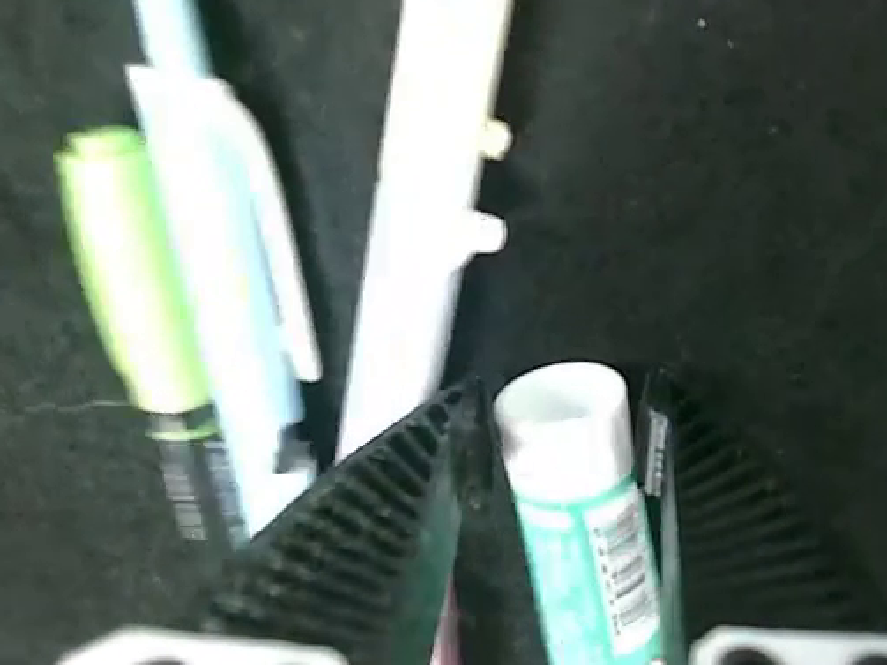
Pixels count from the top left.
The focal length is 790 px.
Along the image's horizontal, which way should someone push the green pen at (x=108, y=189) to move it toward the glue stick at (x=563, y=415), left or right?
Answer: Right
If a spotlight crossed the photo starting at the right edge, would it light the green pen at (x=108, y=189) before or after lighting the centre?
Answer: After
